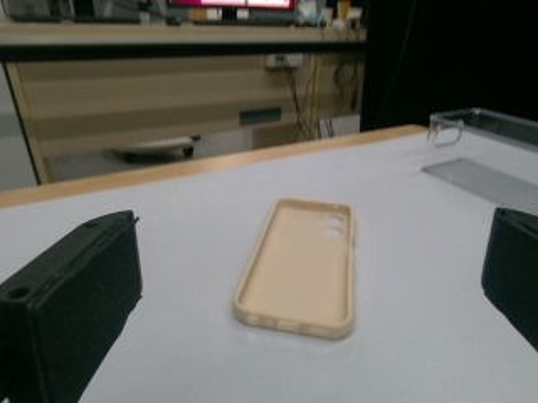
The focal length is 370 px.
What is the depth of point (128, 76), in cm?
131.2
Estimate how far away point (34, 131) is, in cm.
124.7
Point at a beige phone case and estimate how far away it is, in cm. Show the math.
Location: (295, 287)
Endpoints: (249, 262), (351, 272)
Size in pixels = √((351 - 249)² + (272 - 262)²) = 102 px
Physical size ≈ 8.1 cm
Depth = focal length · physical size / size in pixels = 370 · 8.1 / 102 = 29.4 cm
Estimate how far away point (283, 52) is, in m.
1.224
